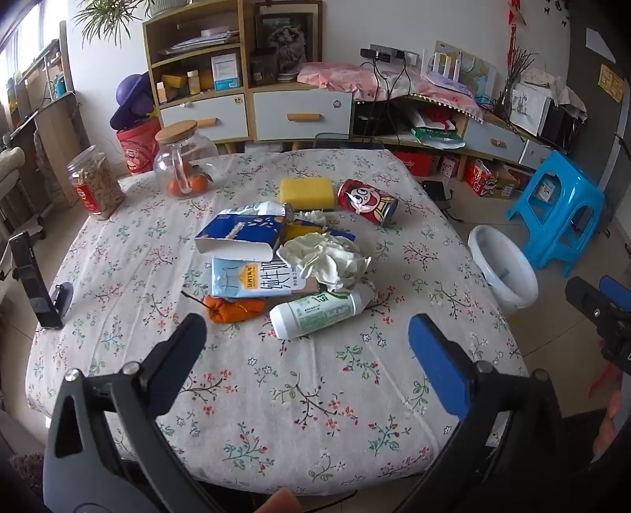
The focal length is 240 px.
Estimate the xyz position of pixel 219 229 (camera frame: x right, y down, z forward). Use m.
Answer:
(-0.096, -0.021, 0.254)

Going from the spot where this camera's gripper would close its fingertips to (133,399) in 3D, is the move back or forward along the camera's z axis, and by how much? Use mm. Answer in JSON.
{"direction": "back", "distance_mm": 83}

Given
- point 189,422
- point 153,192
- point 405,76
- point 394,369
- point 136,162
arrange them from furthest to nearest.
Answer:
point 136,162 → point 405,76 → point 153,192 → point 394,369 → point 189,422

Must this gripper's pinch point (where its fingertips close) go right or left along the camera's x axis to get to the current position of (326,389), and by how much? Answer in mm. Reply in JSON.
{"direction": "right", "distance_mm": 20}

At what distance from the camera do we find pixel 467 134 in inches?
33.38

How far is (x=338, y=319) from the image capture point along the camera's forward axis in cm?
24.3

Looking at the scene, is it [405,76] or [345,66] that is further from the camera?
[345,66]

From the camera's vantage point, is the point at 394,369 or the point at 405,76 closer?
the point at 394,369

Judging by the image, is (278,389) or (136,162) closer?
(278,389)

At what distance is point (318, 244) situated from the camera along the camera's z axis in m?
0.234

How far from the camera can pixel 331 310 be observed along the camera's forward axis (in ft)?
0.777

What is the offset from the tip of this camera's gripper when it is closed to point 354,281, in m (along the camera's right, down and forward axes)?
(0.047, -0.003, 0.097)

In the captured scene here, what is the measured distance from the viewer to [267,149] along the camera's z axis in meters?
0.948

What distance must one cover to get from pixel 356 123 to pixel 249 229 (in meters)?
0.811

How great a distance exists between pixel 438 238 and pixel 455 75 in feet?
3.614

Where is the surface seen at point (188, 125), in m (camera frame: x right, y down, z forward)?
(-0.213, -0.223, 0.362)

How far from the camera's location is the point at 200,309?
0.263 metres

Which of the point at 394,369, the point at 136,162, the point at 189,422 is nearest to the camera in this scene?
the point at 189,422

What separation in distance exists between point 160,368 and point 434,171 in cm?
135.1

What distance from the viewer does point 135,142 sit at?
31.97 inches

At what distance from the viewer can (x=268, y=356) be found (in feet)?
0.764

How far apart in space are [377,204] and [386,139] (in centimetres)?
71.8

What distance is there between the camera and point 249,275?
25.6 cm

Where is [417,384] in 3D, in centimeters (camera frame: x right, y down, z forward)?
(11.5, 14.1, 20.4)

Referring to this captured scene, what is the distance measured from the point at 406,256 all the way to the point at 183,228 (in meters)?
0.348

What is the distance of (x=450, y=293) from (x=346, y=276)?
0.172 metres

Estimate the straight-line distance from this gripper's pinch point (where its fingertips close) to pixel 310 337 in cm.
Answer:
13.3
